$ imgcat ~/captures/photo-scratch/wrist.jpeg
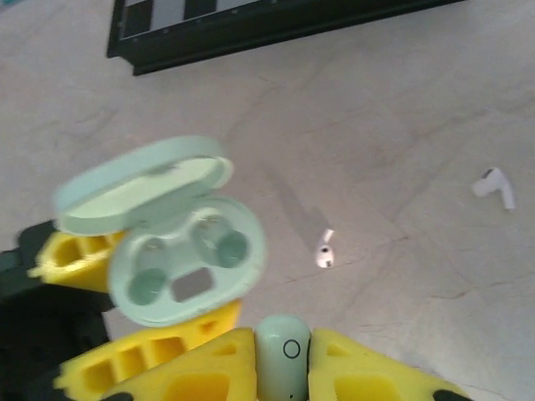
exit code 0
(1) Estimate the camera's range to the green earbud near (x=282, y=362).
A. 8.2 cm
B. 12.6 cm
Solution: A.
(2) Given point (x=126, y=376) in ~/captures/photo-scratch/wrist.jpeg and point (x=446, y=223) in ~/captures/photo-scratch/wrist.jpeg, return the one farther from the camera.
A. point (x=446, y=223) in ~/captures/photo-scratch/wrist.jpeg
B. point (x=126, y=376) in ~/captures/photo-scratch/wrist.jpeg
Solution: A.
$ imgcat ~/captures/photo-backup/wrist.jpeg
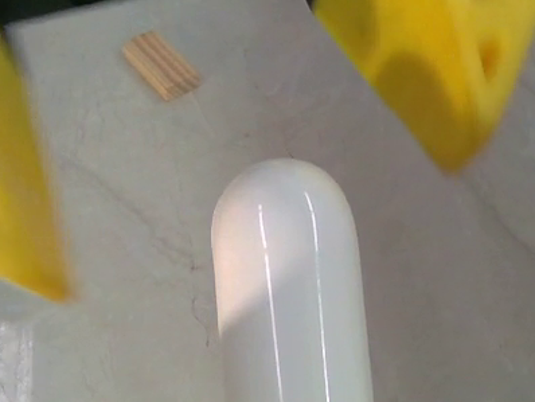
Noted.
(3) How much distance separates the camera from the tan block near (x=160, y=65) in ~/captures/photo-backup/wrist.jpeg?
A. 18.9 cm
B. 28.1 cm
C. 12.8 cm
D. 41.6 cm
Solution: D.
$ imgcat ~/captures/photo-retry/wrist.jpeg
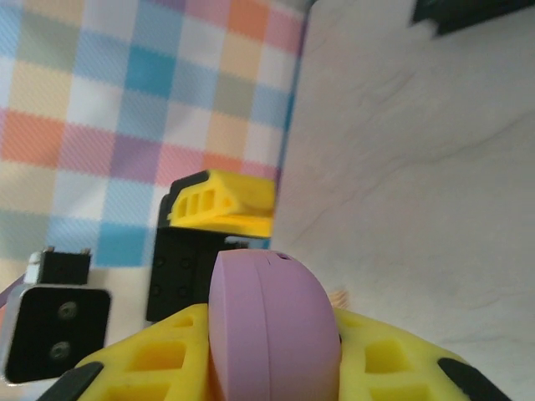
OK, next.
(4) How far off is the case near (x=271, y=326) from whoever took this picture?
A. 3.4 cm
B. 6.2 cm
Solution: B.
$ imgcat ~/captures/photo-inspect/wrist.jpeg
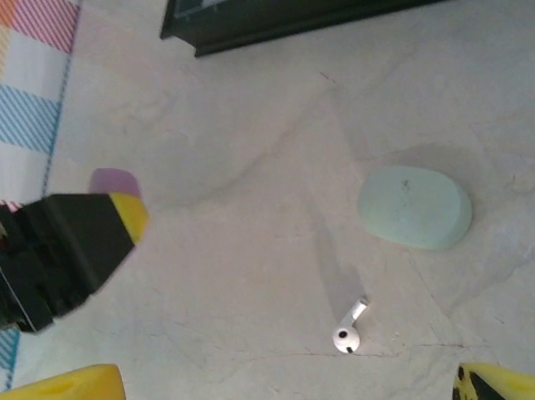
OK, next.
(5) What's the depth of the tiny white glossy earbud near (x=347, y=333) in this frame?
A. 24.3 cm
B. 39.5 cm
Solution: A.
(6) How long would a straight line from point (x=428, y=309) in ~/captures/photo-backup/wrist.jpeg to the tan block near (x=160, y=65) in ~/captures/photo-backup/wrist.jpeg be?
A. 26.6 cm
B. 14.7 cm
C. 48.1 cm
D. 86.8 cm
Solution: A.
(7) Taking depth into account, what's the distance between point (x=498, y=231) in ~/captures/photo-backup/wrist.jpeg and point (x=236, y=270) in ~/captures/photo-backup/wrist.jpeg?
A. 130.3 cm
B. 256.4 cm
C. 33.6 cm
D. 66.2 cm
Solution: C.
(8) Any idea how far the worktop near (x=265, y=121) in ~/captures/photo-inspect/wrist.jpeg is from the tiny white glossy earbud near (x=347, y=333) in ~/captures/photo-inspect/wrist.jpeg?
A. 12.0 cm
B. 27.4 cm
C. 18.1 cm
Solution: C.
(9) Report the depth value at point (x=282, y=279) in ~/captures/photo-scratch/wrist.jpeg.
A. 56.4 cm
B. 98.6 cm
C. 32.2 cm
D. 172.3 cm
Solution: C.
